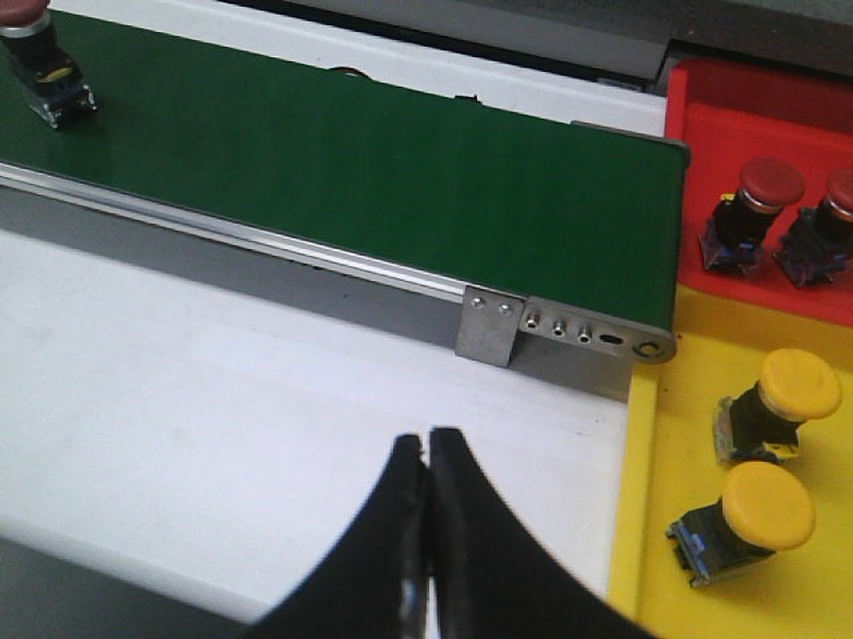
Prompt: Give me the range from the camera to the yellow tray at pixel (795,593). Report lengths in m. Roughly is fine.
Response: 0.33 m

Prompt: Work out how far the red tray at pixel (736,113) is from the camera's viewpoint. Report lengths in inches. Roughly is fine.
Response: 22 in

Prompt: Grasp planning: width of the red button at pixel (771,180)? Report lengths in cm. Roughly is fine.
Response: 4 cm

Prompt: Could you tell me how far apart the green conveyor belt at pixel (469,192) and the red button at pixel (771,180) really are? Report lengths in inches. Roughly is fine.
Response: 7 in

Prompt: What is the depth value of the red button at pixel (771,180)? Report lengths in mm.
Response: 393 mm

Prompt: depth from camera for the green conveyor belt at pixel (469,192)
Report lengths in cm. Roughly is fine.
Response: 39 cm

